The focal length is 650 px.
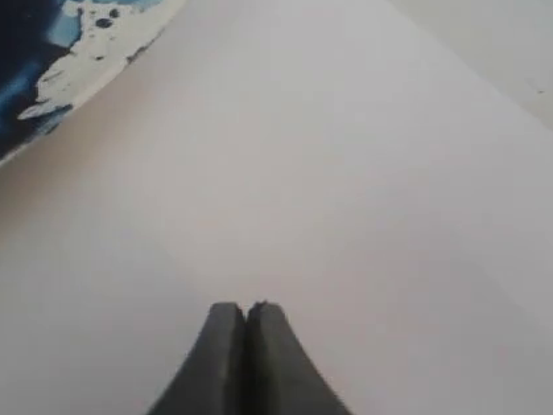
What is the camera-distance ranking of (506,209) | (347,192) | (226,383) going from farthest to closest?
(506,209)
(347,192)
(226,383)

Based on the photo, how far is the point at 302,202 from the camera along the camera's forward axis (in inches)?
9.26

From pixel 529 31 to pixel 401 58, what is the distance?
17.6 centimetres

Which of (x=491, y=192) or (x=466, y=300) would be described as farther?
(x=491, y=192)

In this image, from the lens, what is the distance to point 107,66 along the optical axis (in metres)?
0.190

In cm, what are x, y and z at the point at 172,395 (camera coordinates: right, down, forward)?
(-1.4, 2.4, 8.5)

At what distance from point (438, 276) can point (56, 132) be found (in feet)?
0.489

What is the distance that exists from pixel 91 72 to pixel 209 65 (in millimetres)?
71

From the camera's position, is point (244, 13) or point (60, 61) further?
point (244, 13)

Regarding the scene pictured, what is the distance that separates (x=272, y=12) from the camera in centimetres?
29.5

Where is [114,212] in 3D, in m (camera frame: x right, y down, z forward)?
(-0.048, 0.001, 0.189)

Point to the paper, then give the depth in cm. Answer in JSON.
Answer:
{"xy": [345, 209], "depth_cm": 24.5}

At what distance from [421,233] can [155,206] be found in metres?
0.114

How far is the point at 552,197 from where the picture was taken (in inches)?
13.28

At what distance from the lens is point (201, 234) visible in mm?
202

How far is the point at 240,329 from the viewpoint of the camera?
104 mm

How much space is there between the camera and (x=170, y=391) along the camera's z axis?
0.282 ft

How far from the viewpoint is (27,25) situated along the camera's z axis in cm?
19.8
